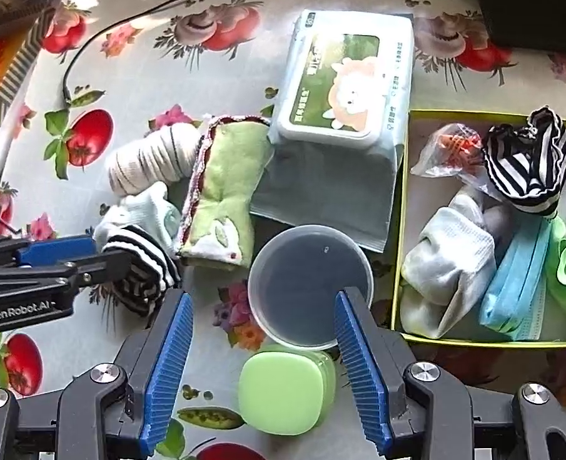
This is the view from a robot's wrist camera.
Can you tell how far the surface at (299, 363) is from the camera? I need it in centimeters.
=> 20 cm.
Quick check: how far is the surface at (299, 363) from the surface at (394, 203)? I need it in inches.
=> 5 in
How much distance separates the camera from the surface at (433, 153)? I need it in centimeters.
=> It's roughly 24 cm from the lens.
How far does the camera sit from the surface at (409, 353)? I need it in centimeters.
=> It's 9 cm away.
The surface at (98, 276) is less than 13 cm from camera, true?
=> no
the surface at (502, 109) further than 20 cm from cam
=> yes
